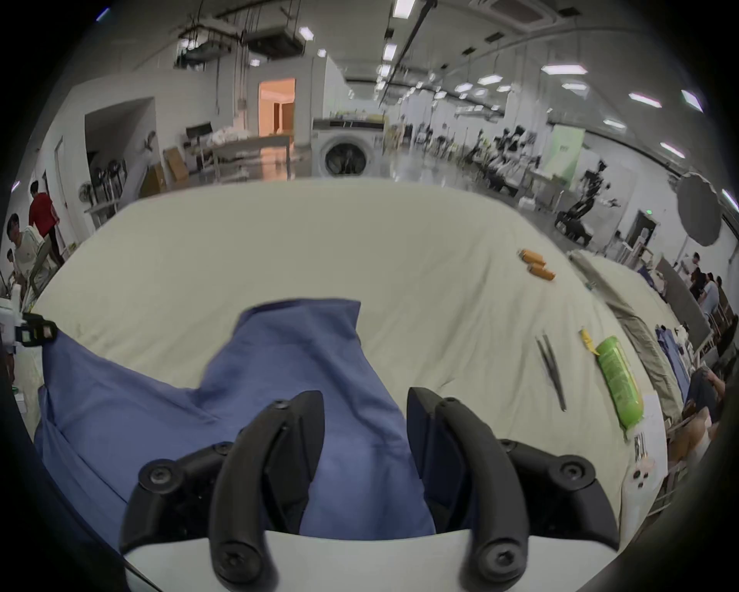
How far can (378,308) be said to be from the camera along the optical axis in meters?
0.276

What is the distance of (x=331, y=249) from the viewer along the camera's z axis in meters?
0.367

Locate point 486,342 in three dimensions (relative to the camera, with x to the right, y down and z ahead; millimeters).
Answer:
(148, 57, 248)

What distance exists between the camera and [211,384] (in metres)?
0.142

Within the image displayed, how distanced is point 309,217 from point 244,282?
23.6cm

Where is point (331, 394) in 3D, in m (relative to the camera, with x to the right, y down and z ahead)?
(-0.034, 0.087, 0.182)

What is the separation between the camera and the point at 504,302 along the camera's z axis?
0.307 meters

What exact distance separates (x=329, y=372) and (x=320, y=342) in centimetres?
3.0

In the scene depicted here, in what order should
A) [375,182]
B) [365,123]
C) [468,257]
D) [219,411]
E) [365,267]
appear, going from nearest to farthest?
1. [219,411]
2. [365,267]
3. [468,257]
4. [375,182]
5. [365,123]

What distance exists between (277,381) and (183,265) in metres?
0.336

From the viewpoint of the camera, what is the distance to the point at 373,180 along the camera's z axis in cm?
75.2

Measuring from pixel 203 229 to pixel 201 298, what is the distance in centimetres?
26.6

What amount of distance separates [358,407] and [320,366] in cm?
5.2

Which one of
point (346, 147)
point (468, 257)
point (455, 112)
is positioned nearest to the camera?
point (468, 257)

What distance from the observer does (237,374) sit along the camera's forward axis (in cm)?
15.7

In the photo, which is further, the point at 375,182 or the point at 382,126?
the point at 382,126

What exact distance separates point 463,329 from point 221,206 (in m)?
0.686

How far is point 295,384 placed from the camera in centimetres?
16.2

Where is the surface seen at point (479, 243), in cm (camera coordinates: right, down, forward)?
(24.9, -12.2, 44.8)

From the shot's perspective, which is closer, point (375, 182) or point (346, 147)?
point (375, 182)

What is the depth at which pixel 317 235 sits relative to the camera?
40.1 cm

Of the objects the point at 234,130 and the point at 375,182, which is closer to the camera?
the point at 375,182

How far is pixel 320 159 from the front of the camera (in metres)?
1.570
